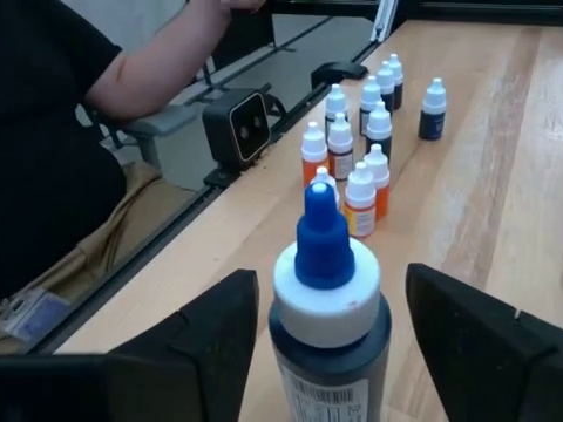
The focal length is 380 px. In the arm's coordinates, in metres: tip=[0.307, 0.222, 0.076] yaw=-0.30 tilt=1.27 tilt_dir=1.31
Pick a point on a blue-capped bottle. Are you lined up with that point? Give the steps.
Blue-capped bottle: pixel (331, 320)
Spot straight below the gripper: (345, 413)
Gap right in the image ≈ -0.002 m
Gap up in the image ≈ -0.021 m, ignoring height (the point only appears above the landing spot because of the viewpoint)
Image right, in the arm's axes = (cos(yaw), sin(yaw)) = (cos(-0.30), sin(-0.30)) = (0.955, -0.296)
Image up, in the arm's axes = (-sin(yaw), cos(yaw)) = (0.296, 0.955)
Move = gap right · image right + gap up · image up = -0.002 · (0.955, -0.296) + (-0.021) · (0.296, 0.955) = (-0.008, -0.019) m
Target = tip + move = (0.307, 0.222) + (-0.008, -0.019) = (0.299, 0.203) m
Distance to move = √((-0.008)² + (-0.019)²) = 0.021 m
Lined up (within 0.02 m)? 0.021 ≥ 0.02, so no
